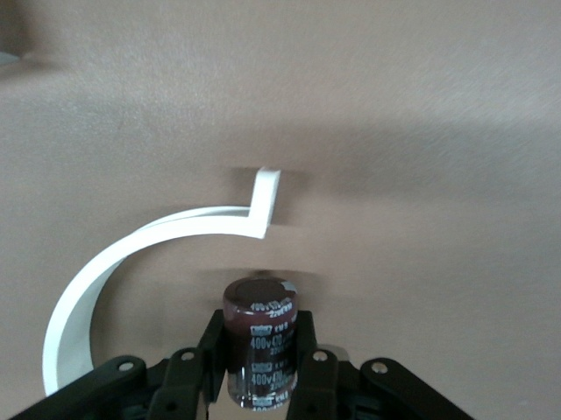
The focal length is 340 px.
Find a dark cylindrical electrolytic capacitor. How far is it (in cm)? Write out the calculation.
Pixel: (259, 304)
Edges: (230, 343), (294, 343)
Size in pixels = 294 - 230 = 64 px
Actual size ≈ 2.5 cm
Distance = focal length · actual size / size in pixels = 340 · 2.5 / 64 = 13.3 cm
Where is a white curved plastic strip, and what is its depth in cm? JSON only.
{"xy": [67, 353], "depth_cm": 15.2}
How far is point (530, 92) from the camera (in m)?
0.14
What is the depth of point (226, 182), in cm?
14.9
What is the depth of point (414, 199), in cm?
14.9
